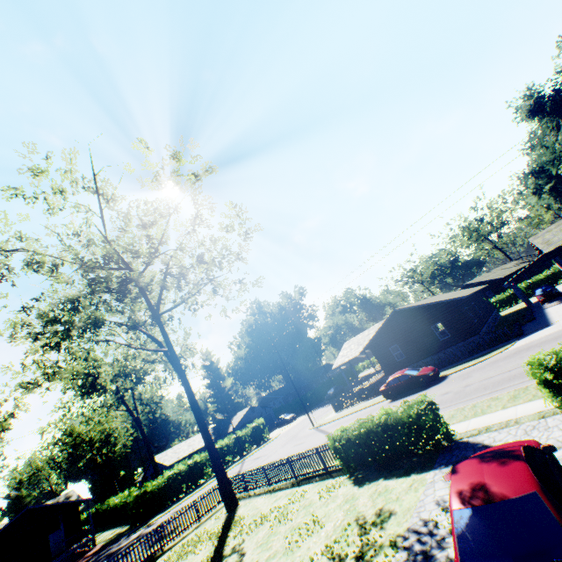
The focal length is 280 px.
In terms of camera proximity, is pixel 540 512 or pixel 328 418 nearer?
pixel 540 512

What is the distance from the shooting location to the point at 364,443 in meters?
12.3

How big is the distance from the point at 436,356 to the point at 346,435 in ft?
54.7

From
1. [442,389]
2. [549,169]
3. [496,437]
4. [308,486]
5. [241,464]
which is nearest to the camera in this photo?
[496,437]

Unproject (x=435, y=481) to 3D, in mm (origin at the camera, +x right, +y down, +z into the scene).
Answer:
(4830, 6254, 8758)

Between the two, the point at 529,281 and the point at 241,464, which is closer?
the point at 241,464

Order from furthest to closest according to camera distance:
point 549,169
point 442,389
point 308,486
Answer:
point 549,169
point 442,389
point 308,486

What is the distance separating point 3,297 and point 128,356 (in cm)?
3140

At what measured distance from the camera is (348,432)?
44.0 ft

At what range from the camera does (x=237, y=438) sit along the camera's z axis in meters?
37.2

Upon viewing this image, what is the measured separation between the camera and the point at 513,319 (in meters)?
31.5

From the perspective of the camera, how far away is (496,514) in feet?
13.6

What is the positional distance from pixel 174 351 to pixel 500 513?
62.3ft

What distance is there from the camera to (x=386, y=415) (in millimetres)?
11648

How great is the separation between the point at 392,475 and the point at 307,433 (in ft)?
67.5

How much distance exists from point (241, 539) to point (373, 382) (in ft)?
76.1

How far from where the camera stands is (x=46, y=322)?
16781 millimetres

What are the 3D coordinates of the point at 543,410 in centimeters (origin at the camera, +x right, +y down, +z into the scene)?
(869, 428, 929)

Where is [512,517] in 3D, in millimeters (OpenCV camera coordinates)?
(3282, 3357, 3986)

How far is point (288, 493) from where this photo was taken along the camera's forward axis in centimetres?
1482

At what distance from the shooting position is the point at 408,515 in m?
7.86

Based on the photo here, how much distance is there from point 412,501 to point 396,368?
23.6 metres

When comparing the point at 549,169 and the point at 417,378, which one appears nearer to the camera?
the point at 417,378
